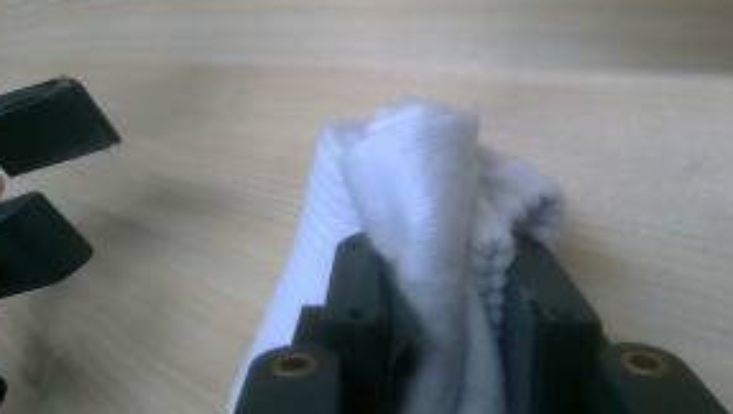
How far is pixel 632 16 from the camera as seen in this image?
0.131 meters

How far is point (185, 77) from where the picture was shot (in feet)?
0.791

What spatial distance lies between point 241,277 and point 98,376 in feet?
0.289

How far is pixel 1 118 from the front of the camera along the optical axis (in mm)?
175

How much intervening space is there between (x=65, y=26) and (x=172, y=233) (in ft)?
0.625

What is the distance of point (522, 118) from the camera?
142mm

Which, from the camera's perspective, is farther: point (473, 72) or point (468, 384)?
point (473, 72)

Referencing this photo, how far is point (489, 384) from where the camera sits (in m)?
0.082

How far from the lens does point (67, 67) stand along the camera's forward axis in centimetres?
31.6

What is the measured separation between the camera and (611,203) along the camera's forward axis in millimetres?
123

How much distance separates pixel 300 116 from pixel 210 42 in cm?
7.1

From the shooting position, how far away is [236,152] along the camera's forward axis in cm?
20.8

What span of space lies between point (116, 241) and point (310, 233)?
0.535ft

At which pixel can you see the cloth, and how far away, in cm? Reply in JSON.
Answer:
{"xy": [404, 187], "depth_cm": 8.9}

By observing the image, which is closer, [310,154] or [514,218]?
[514,218]

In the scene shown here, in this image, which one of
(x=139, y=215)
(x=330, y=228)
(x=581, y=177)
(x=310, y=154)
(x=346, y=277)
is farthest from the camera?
(x=139, y=215)

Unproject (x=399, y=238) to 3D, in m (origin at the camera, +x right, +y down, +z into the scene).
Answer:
(0.005, 0.005, 0.088)

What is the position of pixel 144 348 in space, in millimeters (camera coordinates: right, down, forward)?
(-85, 54, 211)
